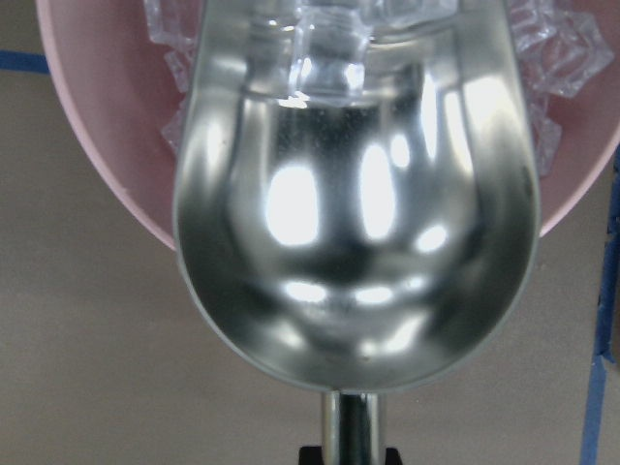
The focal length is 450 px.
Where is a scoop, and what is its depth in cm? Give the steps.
Pixel: (356, 199)
Edge pixels: (175, 232), (537, 232)
Size in pixels = 537 - 175 = 362 px
Real size ≈ 12.1 cm
Distance from the camera = focal length · real size / size in pixels = 450 · 12.1 / 362 = 15.0 cm
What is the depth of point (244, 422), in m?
0.251
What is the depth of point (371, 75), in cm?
16.9
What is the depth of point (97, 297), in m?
0.243
